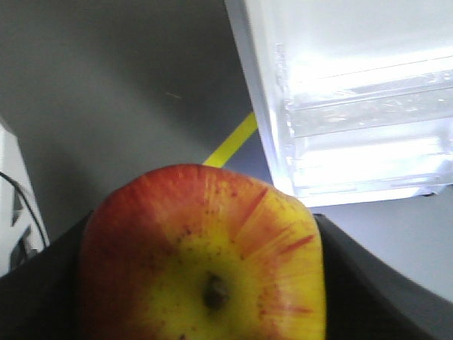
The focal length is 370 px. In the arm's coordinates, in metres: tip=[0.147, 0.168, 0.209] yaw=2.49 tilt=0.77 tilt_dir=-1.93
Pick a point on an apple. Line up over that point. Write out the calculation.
Apple: at (202, 241)
Spot straight below the gripper: (208, 239)
Gap right in the image ≈ 0.008 m
Gap up in the image ≈ -0.005 m
Image right, in the arm's axes = (cos(yaw), sin(yaw)) = (cos(2.49), sin(2.49)) = (-0.795, 0.606)
Image up, in the arm's axes = (-sin(yaw), cos(yaw)) = (-0.606, -0.795)
Move = gap right × image right + gap up × image up = 0.008 × (-0.795, 0.606) + (-0.005) × (-0.606, -0.795) = (-0.003, 0.009) m
Target = tip + move = (0.147, 0.168) + (-0.003, 0.009) = (0.144, 0.177) m
Length of the move = √((-0.003)² + 0.009²) = 0.009 m
Lined up before moving (within 0.02 m)? 0.009 < 0.02, so yes
